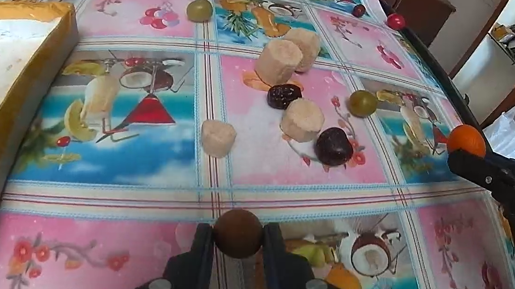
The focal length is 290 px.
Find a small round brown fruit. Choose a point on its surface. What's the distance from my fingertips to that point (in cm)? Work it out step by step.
Where the fingertips would meet: at (235, 232), depth ≈ 13.1 cm
Small round brown fruit: at (236, 228), depth ≈ 11.1 cm
Ahead = object depth − fingertip depth = 11.1 − 13.1 = -2.0 cm
Right of the fingertips ≈ 0.1 cm
Down from the fingertips ≈ -0.7 cm
Total distance = √(ahead² + right² + down²) = √((-2.0)² + 0.1² + (-0.7)²) = 2.1 cm
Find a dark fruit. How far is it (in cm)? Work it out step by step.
Location: (332, 147)
Edge pixels: (324, 130), (340, 164)
Apparent span = √((340 − 324)² + (164 − 130)²) = 38 px
Real span ≈ 2.6 cm
Distance = focal length × real span ÷ apparent span = 290 × 2.6 ÷ 38 = 19.8 cm
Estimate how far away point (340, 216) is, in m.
0.174
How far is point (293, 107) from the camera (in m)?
0.197
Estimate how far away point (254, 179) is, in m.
0.176
